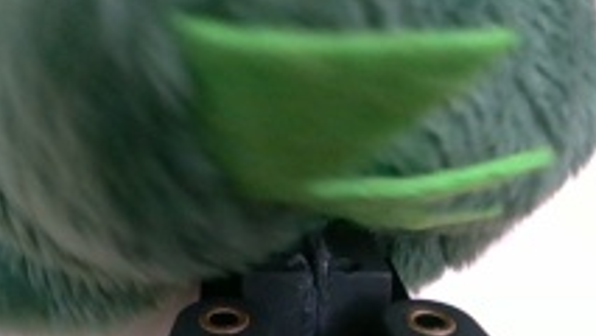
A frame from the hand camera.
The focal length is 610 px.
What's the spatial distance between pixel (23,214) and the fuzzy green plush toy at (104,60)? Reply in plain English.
The 3D distance between pixel (23,214) and the fuzzy green plush toy at (104,60) comes to 0.025 m.
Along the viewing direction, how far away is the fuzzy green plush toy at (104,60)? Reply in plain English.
The camera depth at the fuzzy green plush toy at (104,60) is 0.066 m.
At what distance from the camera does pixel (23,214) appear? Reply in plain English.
In camera coordinates, pixel (23,214) has a depth of 0.076 m.
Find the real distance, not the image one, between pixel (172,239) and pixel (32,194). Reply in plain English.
The 3D distance between pixel (172,239) and pixel (32,194) comes to 0.018 m.
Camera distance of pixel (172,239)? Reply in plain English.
Pixel (172,239) is at a depth of 0.077 m.
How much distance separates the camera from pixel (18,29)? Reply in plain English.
Looking through the camera, pixel (18,29) is about 0.066 m away.
